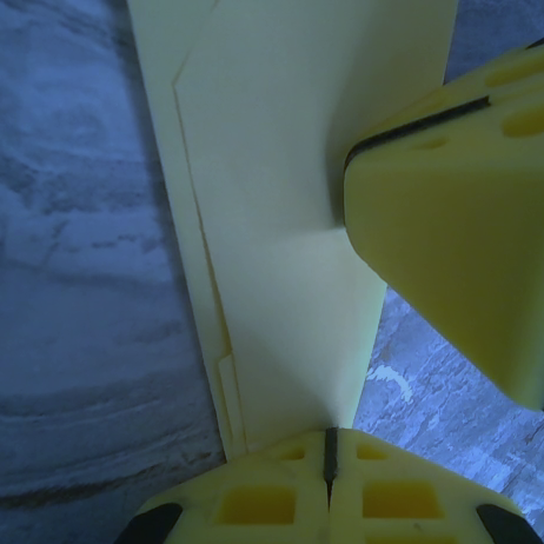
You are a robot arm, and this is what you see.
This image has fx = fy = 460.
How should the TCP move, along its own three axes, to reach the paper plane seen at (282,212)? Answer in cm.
0.7cm to the left, then 5.2cm up, then 0.3cm back.
